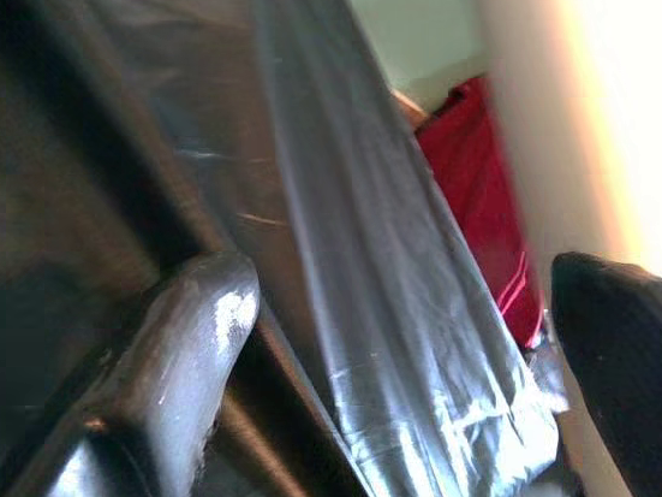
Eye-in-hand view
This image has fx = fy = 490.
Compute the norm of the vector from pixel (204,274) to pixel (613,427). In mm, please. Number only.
69
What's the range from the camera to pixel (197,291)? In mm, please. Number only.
78
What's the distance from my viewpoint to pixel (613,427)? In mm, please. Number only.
74
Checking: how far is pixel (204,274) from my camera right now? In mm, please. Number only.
82
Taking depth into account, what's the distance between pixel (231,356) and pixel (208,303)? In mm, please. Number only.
17
